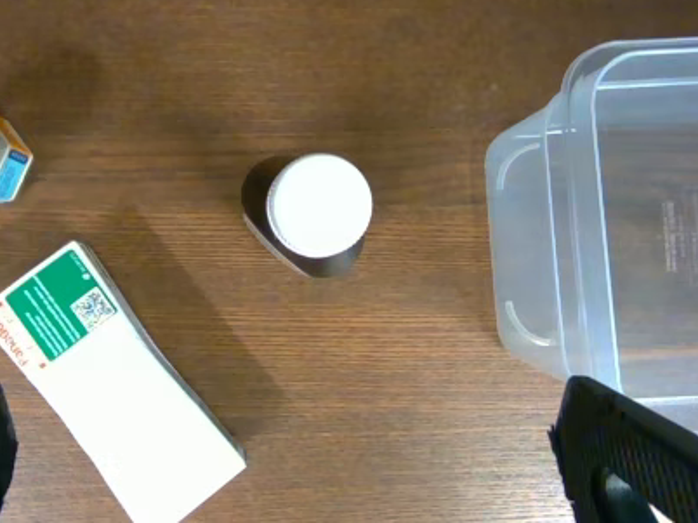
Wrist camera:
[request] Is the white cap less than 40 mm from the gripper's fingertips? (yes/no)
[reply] No
